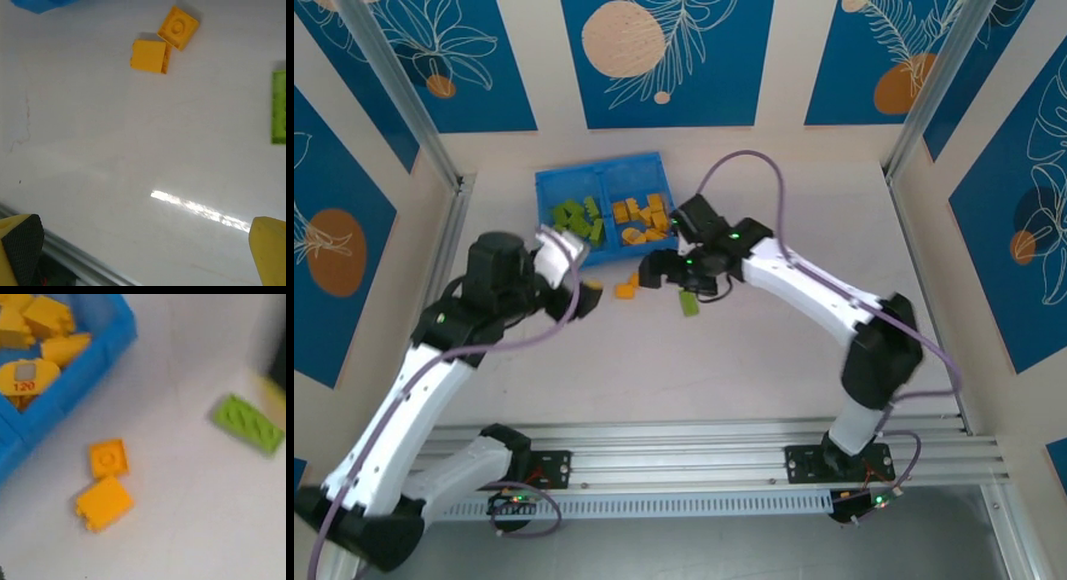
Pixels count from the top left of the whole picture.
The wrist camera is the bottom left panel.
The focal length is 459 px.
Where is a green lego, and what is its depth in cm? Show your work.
Pixel: (248, 425)
Opposite edges: (216, 403), (280, 446)
Span in pixels = sqrt((280 - 216)**2 + (446 - 403)**2) = 77 px
True span ~ 6.8 cm
Depth = focal length * true span / span in pixels = 459 * 6.8 / 77 = 40.5 cm
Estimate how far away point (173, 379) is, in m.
0.45
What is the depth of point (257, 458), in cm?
40.3
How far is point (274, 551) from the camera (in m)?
0.36
